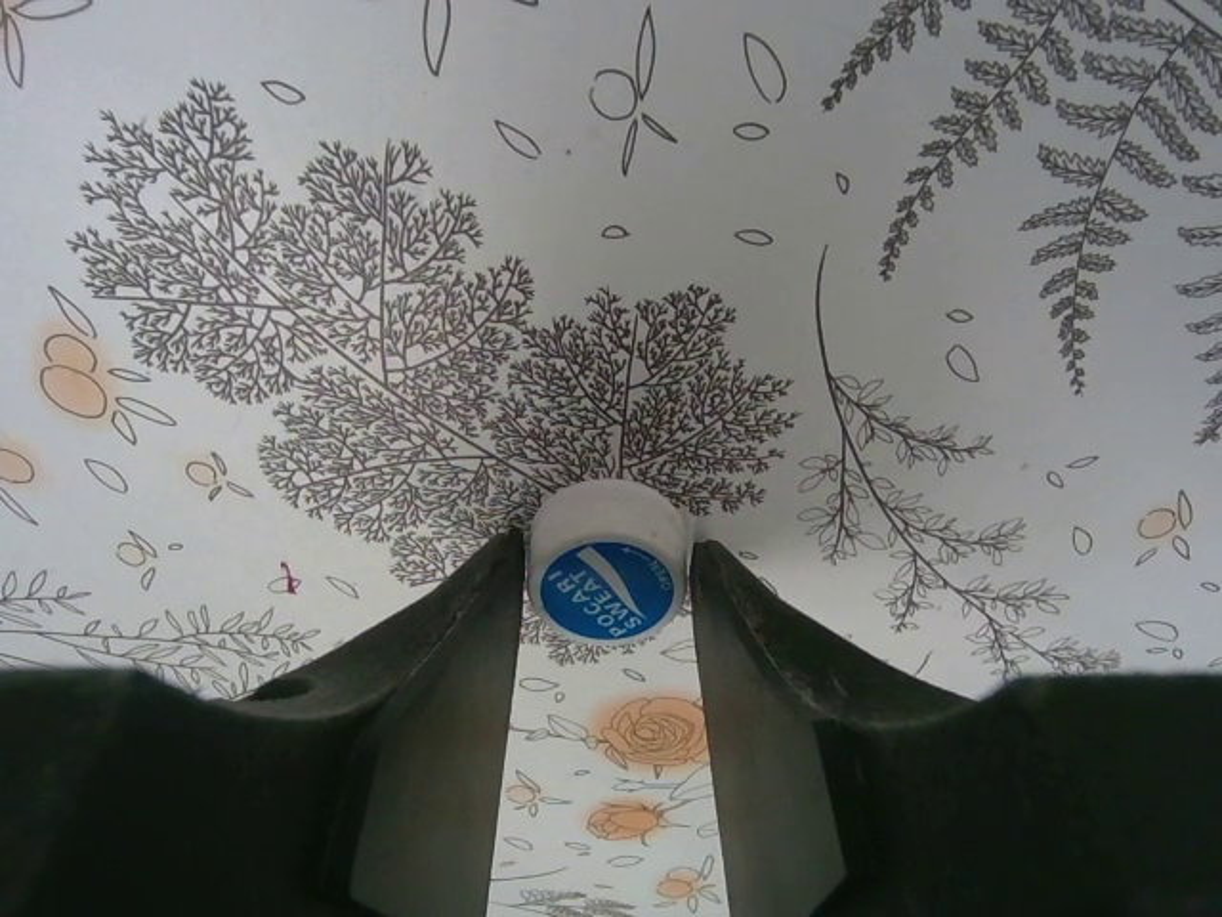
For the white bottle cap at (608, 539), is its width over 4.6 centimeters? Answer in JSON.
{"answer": false}
